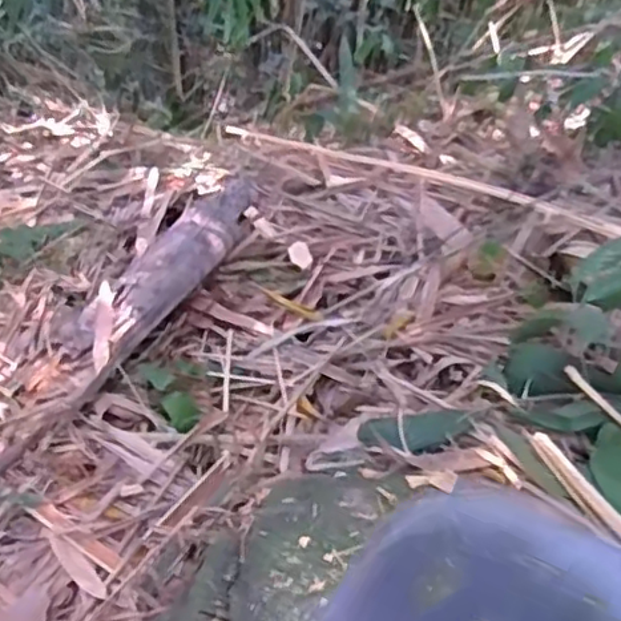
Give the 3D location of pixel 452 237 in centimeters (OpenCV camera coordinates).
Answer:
(20.6, -10.4, 117.7)

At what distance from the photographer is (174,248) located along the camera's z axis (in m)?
1.21

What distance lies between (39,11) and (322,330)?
1141mm

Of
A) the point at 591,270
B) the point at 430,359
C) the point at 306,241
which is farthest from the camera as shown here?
the point at 306,241

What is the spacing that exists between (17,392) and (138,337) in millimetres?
191

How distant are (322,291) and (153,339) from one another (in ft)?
1.06

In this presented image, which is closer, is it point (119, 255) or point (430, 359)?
point (430, 359)

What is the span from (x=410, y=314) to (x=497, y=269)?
0.456ft

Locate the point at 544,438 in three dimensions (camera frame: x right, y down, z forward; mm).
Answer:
(223, 124, 758)

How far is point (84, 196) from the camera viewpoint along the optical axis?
1344 millimetres

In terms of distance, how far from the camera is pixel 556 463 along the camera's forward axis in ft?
2.43

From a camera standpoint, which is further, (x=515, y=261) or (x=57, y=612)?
(x=515, y=261)

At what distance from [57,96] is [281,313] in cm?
107.5

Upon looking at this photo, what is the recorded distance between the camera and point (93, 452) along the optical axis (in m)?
1.02

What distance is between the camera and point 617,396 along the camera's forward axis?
32.36 inches

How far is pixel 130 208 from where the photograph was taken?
1.32 metres

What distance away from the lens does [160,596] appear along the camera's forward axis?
2.746 feet

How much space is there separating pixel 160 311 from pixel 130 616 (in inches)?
18.53

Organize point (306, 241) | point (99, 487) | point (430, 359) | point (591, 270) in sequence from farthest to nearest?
1. point (306, 241)
2. point (430, 359)
3. point (99, 487)
4. point (591, 270)

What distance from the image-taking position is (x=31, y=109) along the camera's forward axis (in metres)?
1.91

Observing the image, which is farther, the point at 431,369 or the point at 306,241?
the point at 306,241

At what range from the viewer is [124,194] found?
1358 millimetres

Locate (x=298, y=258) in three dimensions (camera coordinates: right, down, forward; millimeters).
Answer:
(-24, -90, 1395)
